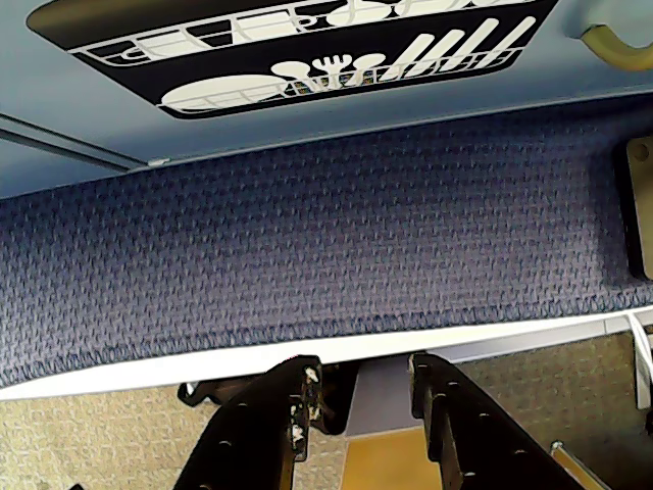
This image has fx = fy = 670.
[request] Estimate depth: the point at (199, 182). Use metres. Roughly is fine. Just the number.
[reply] 0.27
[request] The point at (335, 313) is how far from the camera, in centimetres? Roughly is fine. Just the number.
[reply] 28
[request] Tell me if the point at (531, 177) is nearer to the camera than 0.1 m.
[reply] No.
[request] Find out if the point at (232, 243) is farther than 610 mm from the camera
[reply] No.
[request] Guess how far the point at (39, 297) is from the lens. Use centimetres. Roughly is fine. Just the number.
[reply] 28
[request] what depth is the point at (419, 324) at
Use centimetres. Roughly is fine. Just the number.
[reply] 28
